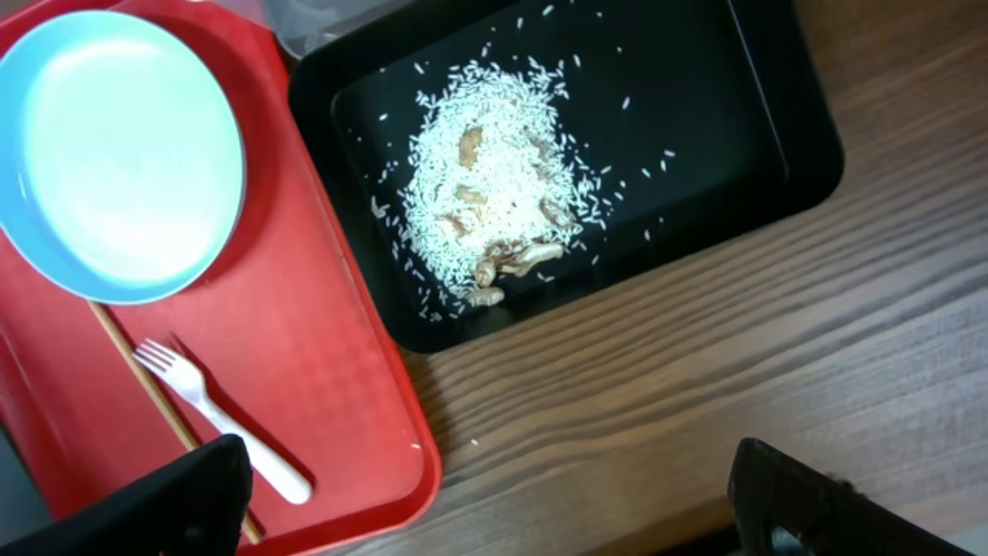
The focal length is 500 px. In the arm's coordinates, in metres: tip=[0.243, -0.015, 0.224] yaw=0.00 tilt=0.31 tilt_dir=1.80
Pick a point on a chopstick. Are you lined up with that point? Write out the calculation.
Chopstick: pixel (152, 391)
Going straight down, the gripper lands at: (518, 286)
Offset right in the image ≈ -0.263 m
Offset up in the image ≈ -0.082 m
Image right, in the arm's axes = (cos(yaw), sin(yaw)) = (cos(0.00), sin(0.00)) = (1.000, 0.000)
Image up, in the arm's axes = (-sin(yaw), cos(yaw)) = (0.000, 1.000)
Move = offset right · image right + offset up · image up = -0.263 · (1.000, 0.000) + (-0.082) · (0.000, 1.000) = (-0.263, -0.082) m
Target = tip + move = (0.243, -0.015) + (-0.263, -0.082) = (-0.020, -0.097) m
Length of the move = √((-0.263)² + (-0.082)²) = 0.275 m
Lined up (within 0.02 m)? 0.275 ≥ 0.02, so no
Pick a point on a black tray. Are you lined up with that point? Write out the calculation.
Black tray: pixel (712, 70)
Going straight down, the gripper lands at: (518, 286)
Offset right in the image ≈ 0.114 m
Offset up in the image ≈ 0.131 m
Image right, in the arm's axes = (cos(yaw), sin(yaw)) = (cos(0.00), sin(0.00)) = (1.000, 0.000)
Image up, in the arm's axes = (-sin(yaw), cos(yaw)) = (0.000, 1.000)
Move = offset right · image right + offset up · image up = 0.114 · (1.000, 0.000) + 0.131 · (0.000, 1.000) = (0.114, 0.131) m
Target = tip + move = (0.243, -0.015) + (0.114, 0.131) = (0.357, 0.116) m
Length of the move = √(0.114² + 0.131²) = 0.174 m
Lined up (within 0.02 m)? 0.174 ≥ 0.02, so no
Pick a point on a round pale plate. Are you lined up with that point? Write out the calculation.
Round pale plate: pixel (121, 149)
Going straight down, the gripper lands at: (518, 286)
Offset right in the image ≈ -0.268 m
Offset up in the image ≈ 0.089 m
Image right, in the arm's axes = (cos(yaw), sin(yaw)) = (cos(0.00), sin(0.00)) = (1.000, 0.000)
Image up, in the arm's axes = (-sin(yaw), cos(yaw)) = (0.000, 1.000)
Move = offset right · image right + offset up · image up = -0.268 · (1.000, 0.000) + 0.089 · (0.000, 1.000) = (-0.268, 0.089) m
Target = tip + move = (0.243, -0.015) + (-0.268, 0.089) = (-0.025, 0.074) m
Length of the move = √((-0.268)² + 0.089²) = 0.282 m
Lined up (within 0.02 m)? 0.282 ≥ 0.02, so no
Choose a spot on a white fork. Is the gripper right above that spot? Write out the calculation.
White fork: pixel (165, 363)
Going straight down, the gripper lands at: (518, 286)
Offset right in the image ≈ -0.250 m
Offset up in the image ≈ -0.061 m
Image right, in the arm's axes = (cos(yaw), sin(yaw)) = (cos(0.00), sin(0.00)) = (1.000, 0.000)
Image up, in the arm's axes = (-sin(yaw), cos(yaw)) = (0.000, 1.000)
Move = offset right · image right + offset up · image up = -0.250 · (1.000, 0.000) + (-0.061) · (0.000, 1.000) = (-0.250, -0.061) m
Target = tip + move = (0.243, -0.015) + (-0.250, -0.061) = (-0.007, -0.076) m
Length of the move = √((-0.250)² + (-0.061)²) = 0.257 m
Lined up (within 0.02 m)? 0.257 ≥ 0.02, so no
